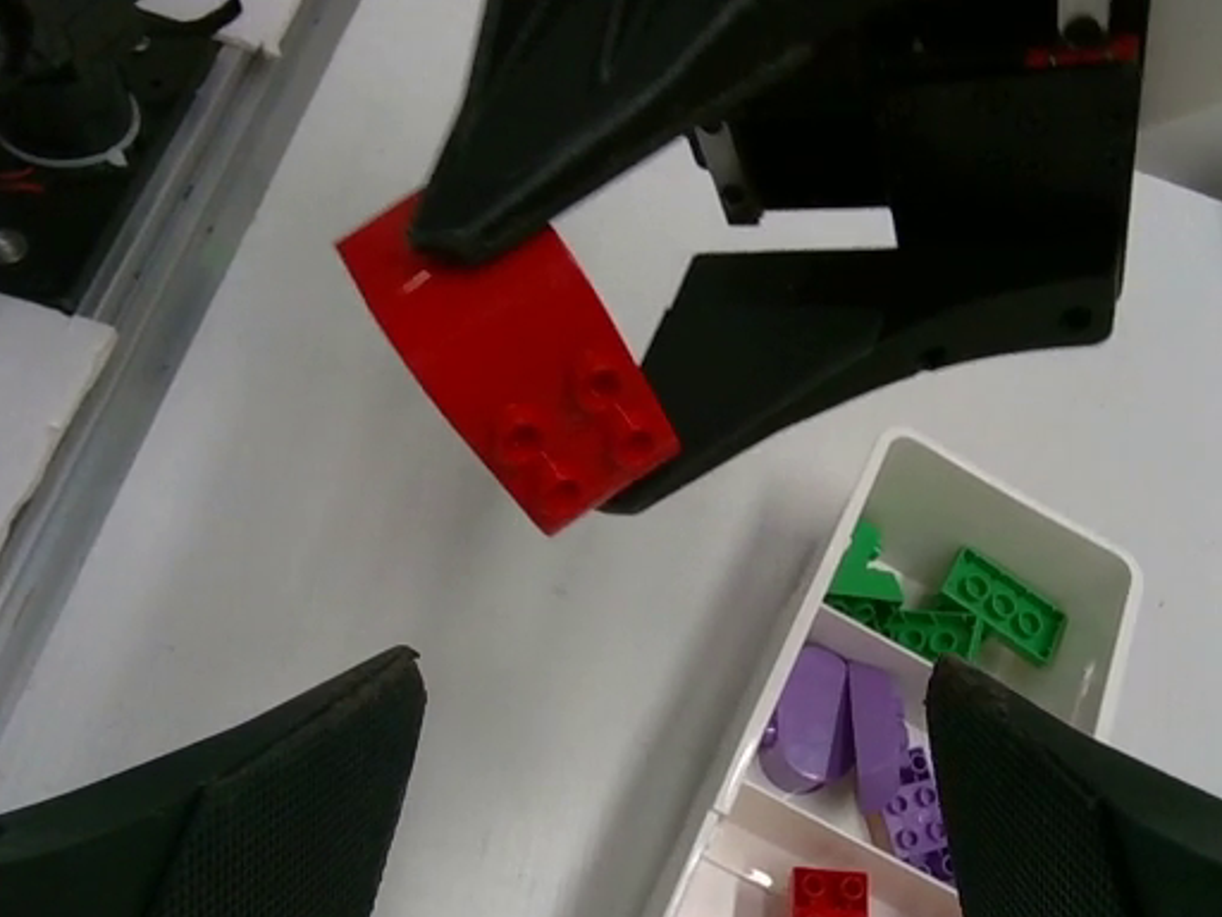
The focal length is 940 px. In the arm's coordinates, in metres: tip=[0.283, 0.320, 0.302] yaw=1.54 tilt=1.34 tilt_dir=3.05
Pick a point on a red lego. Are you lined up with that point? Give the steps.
Red lego: at (509, 342)
Spot straight below the gripper: (505, 884)
Offset right in the picture ≈ -0.031 m
Offset up in the picture ≈ 0.048 m
Picture right, in the arm's axes = (cos(yaw), sin(yaw)) = (cos(1.54), sin(1.54)) = (0.031, 1.000)
Picture up, in the arm's axes = (-sin(yaw), cos(yaw)) = (-1.000, 0.031)
Move = offset right × picture right + offset up × picture up = -0.031 × (0.031, 1.000) + 0.048 × (-1.000, 0.031) = (-0.049, -0.030) m
Goal = tip + move = (0.283, 0.320) + (-0.049, -0.030) = (0.234, 0.290) m
Length of the move = √((-0.049)² + (-0.030)²) = 0.057 m
Lined up (within 0.02 m)? 0.057 ≥ 0.02, so no
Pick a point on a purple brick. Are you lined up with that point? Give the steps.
Purple brick: at (881, 736)
Spot straight below the gripper: (505, 884)
Offset right in the picture ≈ 0.150 m
Offset up in the picture ≈ 0.062 m
Picture right, in the arm's axes = (cos(yaw), sin(yaw)) = (cos(1.54), sin(1.54)) = (0.031, 1.000)
Picture up, in the arm's axes = (-sin(yaw), cos(yaw)) = (-1.000, 0.031)
Move = offset right × picture right + offset up × picture up = 0.150 × (0.031, 1.000) + 0.062 × (-1.000, 0.031) = (-0.057, 0.152) m
Goal = tip + move = (0.283, 0.320) + (-0.057, 0.152) = (0.226, 0.472) m
Length of the move = √((-0.057)² + 0.152²) = 0.162 m
Lined up (within 0.02 m)? 0.162 ≥ 0.02, so no
